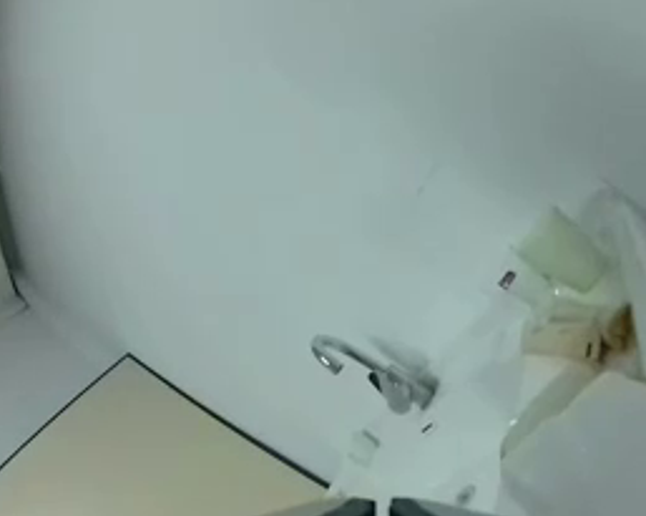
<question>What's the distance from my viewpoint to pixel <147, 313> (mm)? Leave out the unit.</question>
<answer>1269</answer>
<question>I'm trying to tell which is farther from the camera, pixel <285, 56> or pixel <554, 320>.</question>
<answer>pixel <285, 56></answer>
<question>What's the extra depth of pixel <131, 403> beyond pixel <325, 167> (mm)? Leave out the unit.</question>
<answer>753</answer>
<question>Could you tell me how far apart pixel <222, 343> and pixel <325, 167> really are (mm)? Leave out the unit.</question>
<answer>673</answer>
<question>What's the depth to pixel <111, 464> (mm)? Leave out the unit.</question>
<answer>1221</answer>
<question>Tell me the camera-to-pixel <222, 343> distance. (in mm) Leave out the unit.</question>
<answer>1099</answer>
